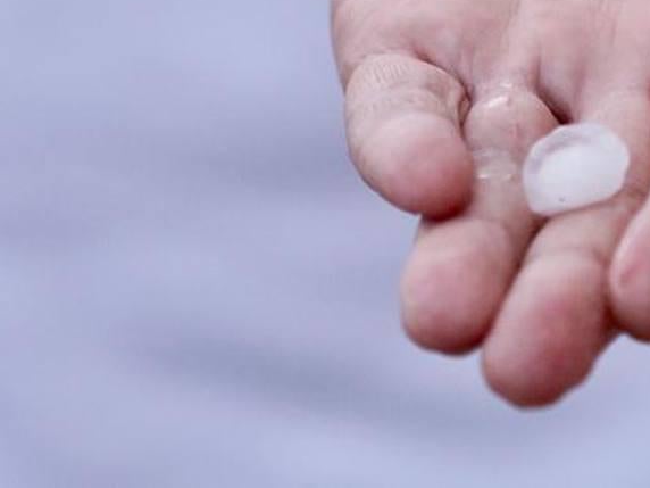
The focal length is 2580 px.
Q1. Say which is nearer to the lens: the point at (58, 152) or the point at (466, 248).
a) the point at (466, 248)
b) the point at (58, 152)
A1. a

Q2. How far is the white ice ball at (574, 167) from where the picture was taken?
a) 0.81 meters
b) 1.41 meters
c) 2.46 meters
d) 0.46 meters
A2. d

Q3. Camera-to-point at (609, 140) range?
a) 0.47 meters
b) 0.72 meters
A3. a

